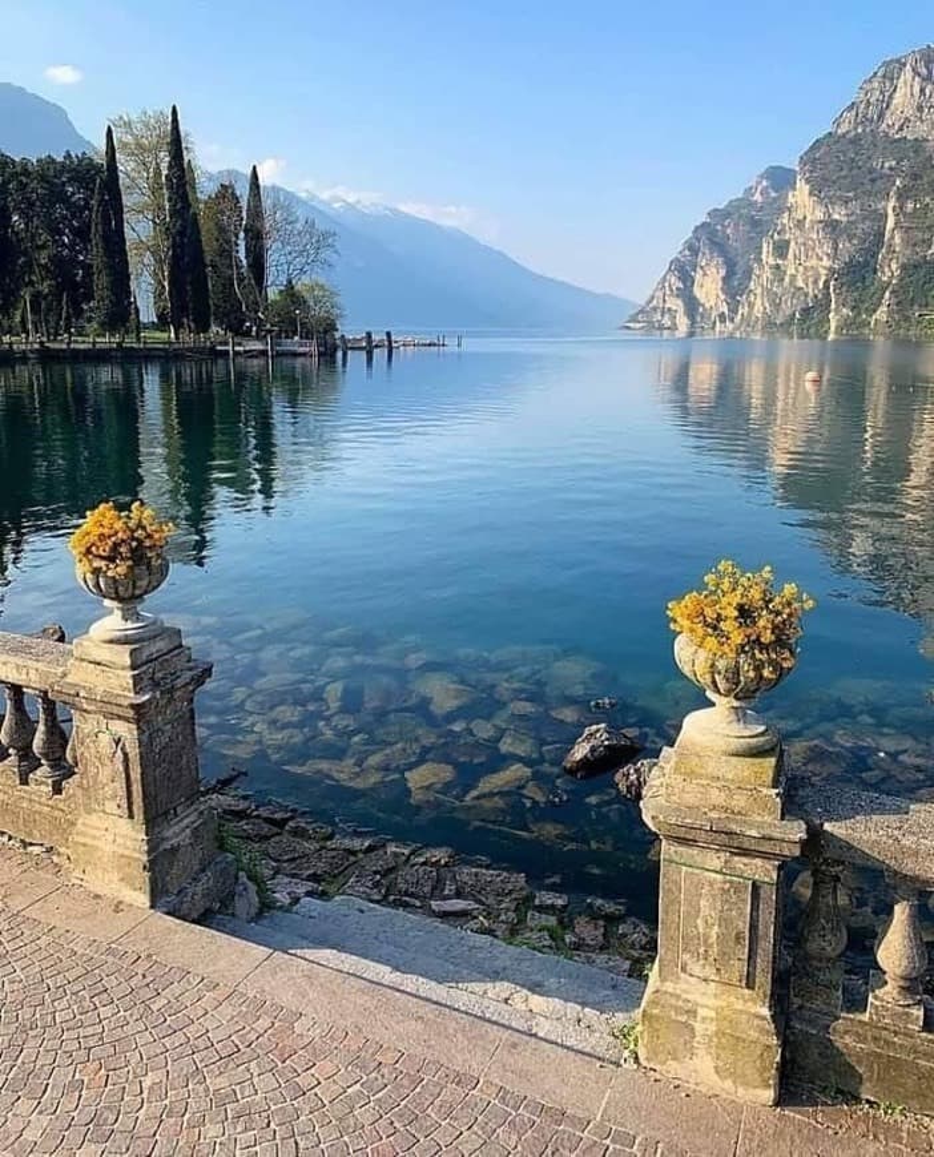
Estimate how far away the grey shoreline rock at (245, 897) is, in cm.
516.4
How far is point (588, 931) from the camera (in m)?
6.36
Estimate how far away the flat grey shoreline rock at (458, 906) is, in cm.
653.9
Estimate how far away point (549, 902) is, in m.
6.79
